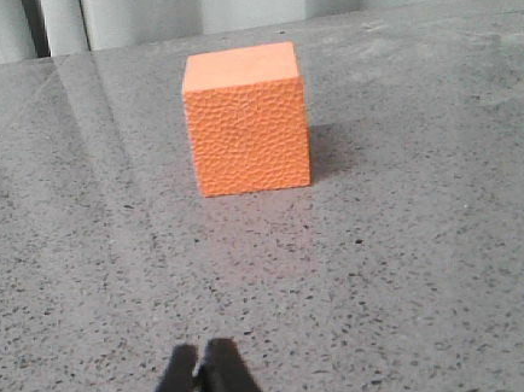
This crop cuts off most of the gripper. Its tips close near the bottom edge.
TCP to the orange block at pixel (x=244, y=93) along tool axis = 19.3 centimetres
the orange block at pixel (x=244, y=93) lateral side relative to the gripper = right
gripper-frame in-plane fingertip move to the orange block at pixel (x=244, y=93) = right by 1.6 centimetres, then up by 3.0 centimetres
